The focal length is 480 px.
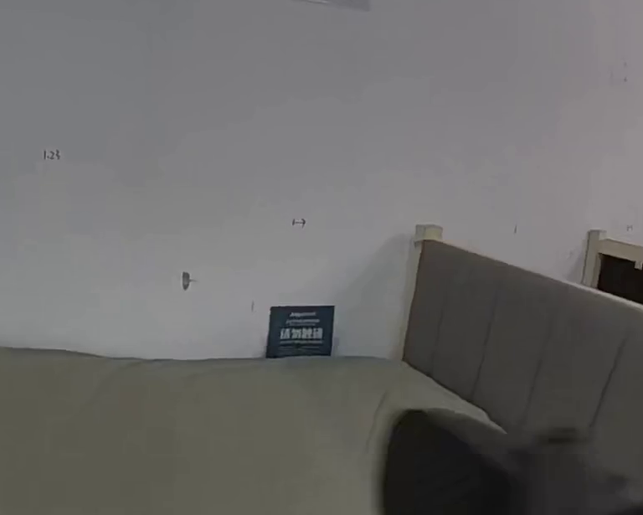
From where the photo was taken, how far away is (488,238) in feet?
4.733

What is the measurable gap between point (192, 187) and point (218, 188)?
6.5 centimetres

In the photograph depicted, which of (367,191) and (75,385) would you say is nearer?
(75,385)

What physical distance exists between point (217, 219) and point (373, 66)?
22.53 inches

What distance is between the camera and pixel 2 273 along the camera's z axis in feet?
3.044

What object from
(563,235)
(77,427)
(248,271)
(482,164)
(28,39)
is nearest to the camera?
(77,427)

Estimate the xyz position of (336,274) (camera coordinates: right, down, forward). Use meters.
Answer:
(0.039, 0.044, 1.261)

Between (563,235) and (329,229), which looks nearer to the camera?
(329,229)

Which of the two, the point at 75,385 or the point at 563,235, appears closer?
the point at 75,385

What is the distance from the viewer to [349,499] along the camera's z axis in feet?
2.193

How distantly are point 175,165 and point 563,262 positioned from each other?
1.340 m

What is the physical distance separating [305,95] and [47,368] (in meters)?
0.880

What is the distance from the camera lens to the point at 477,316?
3.309ft

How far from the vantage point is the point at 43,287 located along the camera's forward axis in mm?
975

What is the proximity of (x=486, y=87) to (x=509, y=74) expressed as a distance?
11.6 cm

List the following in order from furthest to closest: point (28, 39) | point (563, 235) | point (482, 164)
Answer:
point (563, 235), point (482, 164), point (28, 39)

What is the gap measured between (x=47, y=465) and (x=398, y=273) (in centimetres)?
99.4

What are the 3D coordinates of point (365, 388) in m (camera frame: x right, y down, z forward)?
(0.109, 0.291, 1.067)

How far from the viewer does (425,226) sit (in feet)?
4.209

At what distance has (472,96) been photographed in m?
1.334

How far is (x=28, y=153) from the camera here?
2.956 ft

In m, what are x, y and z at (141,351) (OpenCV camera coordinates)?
(-0.425, 0.239, 1.099)

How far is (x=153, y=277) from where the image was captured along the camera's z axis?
1.077m
